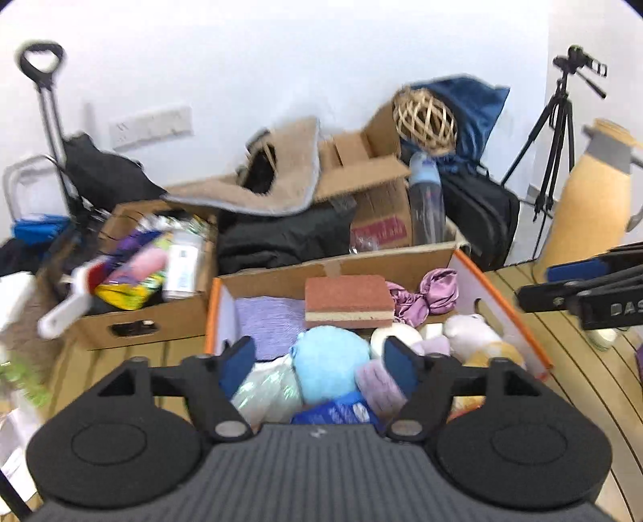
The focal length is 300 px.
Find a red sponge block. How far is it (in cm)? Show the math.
Position in the image: (349, 301)
Edge pixels: (304, 303), (393, 301)
Size in pixels = sqrt((393 - 304)^2 + (303 - 301)^2) = 89 px
Actual size ≈ 9.7 cm
Depth = focal length * actual size / size in pixels = 300 * 9.7 / 89 = 32.7 cm
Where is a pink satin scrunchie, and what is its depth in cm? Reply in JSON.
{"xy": [426, 297], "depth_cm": 35.9}
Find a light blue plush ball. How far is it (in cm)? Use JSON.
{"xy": [330, 361], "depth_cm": 28.3}
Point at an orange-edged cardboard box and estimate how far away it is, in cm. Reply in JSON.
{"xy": [498, 297], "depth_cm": 30.4}
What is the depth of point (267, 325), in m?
0.335
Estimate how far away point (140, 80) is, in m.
0.583
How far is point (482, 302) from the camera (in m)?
0.342
